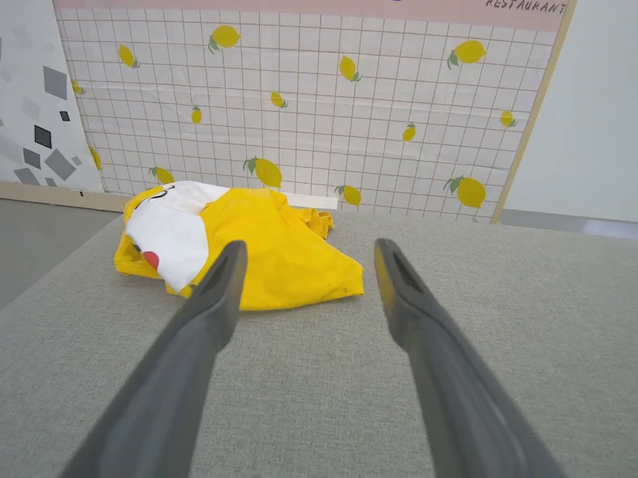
**Question:** What depth does the camera see the spot at (78,151) at, in millimetres? No need to be exact. Answer in a sentence.
**Answer:** The camera is separated from the spot at (78,151) by 977 millimeters.

**Question:** How much distance separates the camera from the garment @ (272,252), in millimetres? No need to be exact. Answer in a sentence.
**Answer:** The distance between the lens and the garment @ (272,252) is 297 millimeters.

**Question:** In terms of distance to the camera, which is greater: the spot at (68,275) or the spot at (413,28)? Answer in a sentence.
**Answer:** Checking the spot at (68,275) against the spot at (413,28), the farther from the camera turns out to be the spot at (413,28).

**Question:** Is distance camera to the spot at (537,332) smaller than 410 millimeters?
**Answer:** Yes.

**Question:** How far is the spot at (387,178) from me, looking through this camera, in millimetres? No need to be exact. Answer in a sentence.
**Answer:** In this image, the depth of the spot at (387,178) is roughly 943 millimeters.

**Question:** Find the depth of the spot at (413,178). [millimetres] No need to be exact. Answer in a sentence.
**Answer:** Along the camera's viewing axis, the spot at (413,178) is 937 millimeters out.

**Question:** Guess how far the spot at (613,34) is from the lens. [millimetres] No need to be exact. Answer in a sentence.
**Answer:** In camera coordinates, the spot at (613,34) has a depth of 842 millimeters.

